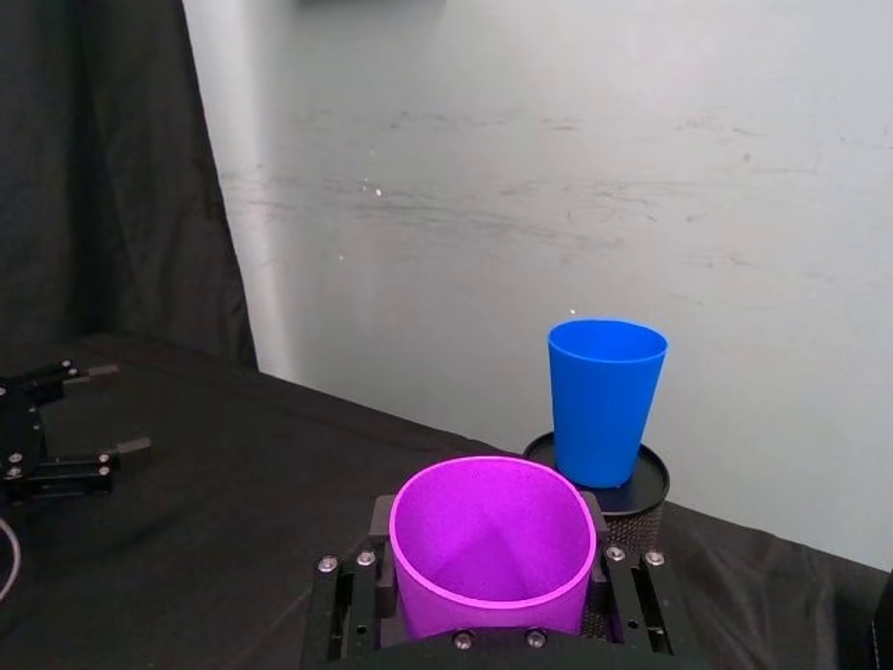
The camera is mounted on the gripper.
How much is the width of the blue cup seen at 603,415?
approximately 5.1 cm

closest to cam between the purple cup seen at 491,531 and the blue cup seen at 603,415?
the purple cup

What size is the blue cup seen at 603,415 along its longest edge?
approximately 9.6 cm

